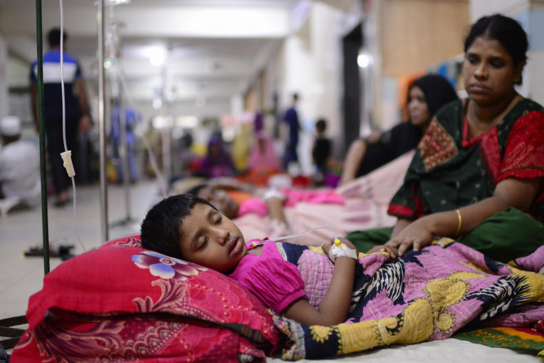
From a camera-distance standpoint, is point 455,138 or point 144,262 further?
point 455,138

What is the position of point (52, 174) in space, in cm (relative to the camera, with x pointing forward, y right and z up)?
(569, -244, 8)

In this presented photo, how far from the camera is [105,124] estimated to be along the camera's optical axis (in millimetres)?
2301

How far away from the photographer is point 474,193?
190 cm

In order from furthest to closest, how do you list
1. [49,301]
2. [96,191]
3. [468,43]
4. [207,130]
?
[207,130]
[96,191]
[468,43]
[49,301]

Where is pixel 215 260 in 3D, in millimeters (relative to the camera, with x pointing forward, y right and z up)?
(1438, -160, -227)

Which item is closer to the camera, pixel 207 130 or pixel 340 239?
pixel 340 239

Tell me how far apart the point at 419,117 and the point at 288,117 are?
6.71m

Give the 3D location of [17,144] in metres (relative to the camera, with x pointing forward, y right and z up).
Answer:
(5.94, -2.95, 0.43)

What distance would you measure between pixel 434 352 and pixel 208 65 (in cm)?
1621

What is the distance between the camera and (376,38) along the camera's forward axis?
635 cm

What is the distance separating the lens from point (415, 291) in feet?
4.84

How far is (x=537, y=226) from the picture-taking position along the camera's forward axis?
163cm

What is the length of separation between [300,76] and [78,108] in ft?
22.6

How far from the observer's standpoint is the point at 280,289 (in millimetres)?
1366

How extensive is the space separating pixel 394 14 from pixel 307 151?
219 inches

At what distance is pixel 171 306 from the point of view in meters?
1.22

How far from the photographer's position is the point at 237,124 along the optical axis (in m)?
16.7

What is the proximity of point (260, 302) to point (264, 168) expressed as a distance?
746cm

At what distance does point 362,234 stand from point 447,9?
5.23 m

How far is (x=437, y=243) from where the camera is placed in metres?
1.71

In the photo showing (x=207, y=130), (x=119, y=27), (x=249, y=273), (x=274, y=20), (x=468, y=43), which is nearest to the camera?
(x=249, y=273)

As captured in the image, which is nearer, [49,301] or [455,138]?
[49,301]
